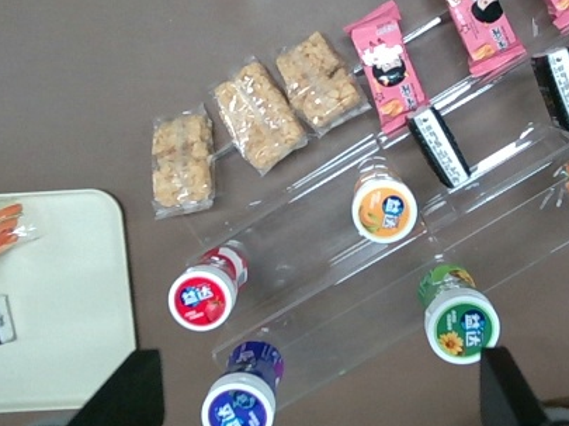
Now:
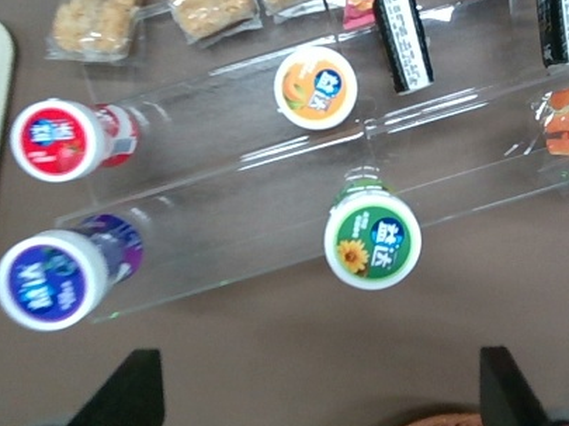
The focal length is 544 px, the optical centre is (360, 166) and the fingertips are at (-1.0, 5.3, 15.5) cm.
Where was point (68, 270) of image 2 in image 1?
[250, 403]
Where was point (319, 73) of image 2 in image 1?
[384, 201]
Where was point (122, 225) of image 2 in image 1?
[265, 347]
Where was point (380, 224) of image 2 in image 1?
[465, 316]
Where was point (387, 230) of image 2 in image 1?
[472, 319]
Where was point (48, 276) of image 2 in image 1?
[237, 411]
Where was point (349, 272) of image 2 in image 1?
[451, 355]
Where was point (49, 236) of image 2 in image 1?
[230, 382]
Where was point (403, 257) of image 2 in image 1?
[489, 335]
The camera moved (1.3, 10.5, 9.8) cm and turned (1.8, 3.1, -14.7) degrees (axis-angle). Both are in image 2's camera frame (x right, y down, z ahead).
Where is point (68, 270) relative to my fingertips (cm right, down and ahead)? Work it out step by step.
In image 1: (250, 403)
Lens distortion: small
Without the rotation = (250, 403) rotated by (-1.8, -3.1, 14.7) degrees = (157, 387)
Disparity in y = 387 - 270 = 117 px
Pixels from centre = 387 - 166 = 221 px
Depth = (focal length * move down - pixels from centre * move ahead) / disparity = (544 * 10.5 - 221 * 9.8) / 117 = (5712 - 2165.8) / 117 = 3546.2 / 117 = 30.3 cm
Right of the camera ~ -16.5 cm
Down from the camera ~ 5.9 cm
From the fingertips = (right, down, depth) - fingertips = (-16.5, 5.9, 30.3) - (-1.0, 5.3, 15.5) = (-15.5, 0.6, 14.8) cm
Would the fingertips close on that exact spot? no
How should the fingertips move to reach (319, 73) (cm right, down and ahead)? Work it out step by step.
In image 1: (384, 201)
Lens distortion: small
Without the rotation = (384, 201) rotated by (-1.8, -3.1, 14.7) degrees = (343, 219)
Disparity in y = 219 - 73 = 146 px
Pixels from centre = 219 - 166 = 53 px
Depth = (focal length * move down - pixels from centre * move ahead) / disparity = (544 * 10.5 - 53 * 9.8) / 146 = (5712 - 519.4) / 146 = 5192.6 / 146 = 35.6 cm
Right of the camera = (x - centre x) * depth / focal length = (319 - 360) * 35.6 / 544 = -2.7 cm
Down from the camera = (y - centre y) * depth / focal length = (73 - 166) * 35.6 / 544 = -6.1 cm
From the fingertips = (right, down, depth) - fingertips = (-2.7, -6.1, 35.6) - (-1.0, 5.3, 15.5) = (-1.7, -11.4, 20.1) cm
Would the fingertips close on that exact spot? no
